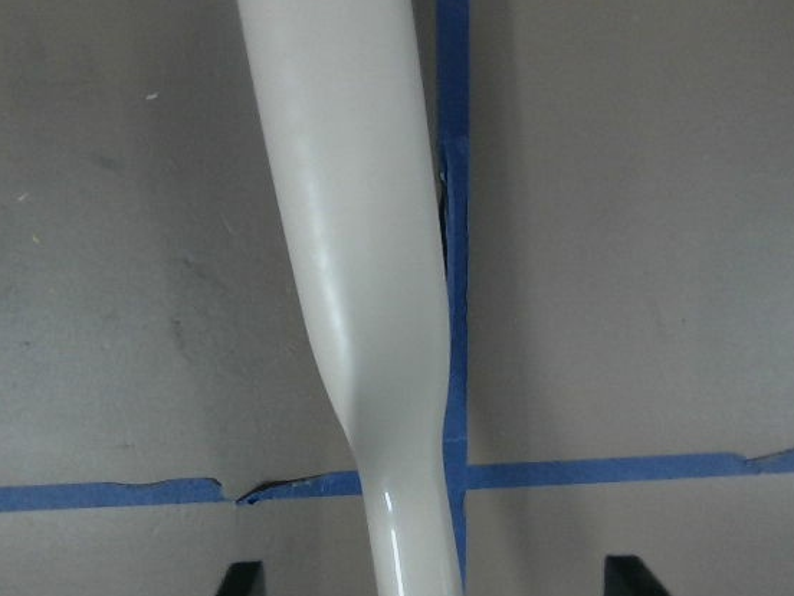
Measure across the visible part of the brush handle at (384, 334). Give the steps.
Actual span ≈ 3.6 cm
Edges: (312, 347), (448, 324)
Span in the image = √((448 − 312)² + (347 − 324)²) = 138 px
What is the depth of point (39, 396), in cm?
22.8
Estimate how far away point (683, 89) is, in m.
0.206
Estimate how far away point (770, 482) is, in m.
0.250
